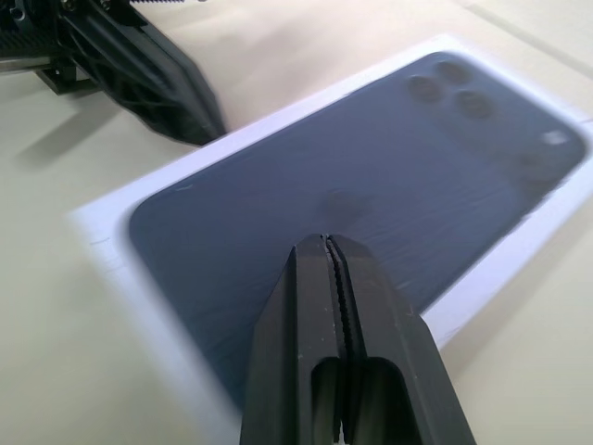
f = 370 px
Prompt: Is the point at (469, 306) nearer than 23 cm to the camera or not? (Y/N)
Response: Y

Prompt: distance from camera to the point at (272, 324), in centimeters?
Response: 6.5 cm

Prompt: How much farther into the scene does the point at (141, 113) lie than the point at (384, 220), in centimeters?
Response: 3.4 cm

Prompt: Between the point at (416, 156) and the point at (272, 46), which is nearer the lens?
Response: The point at (416, 156)

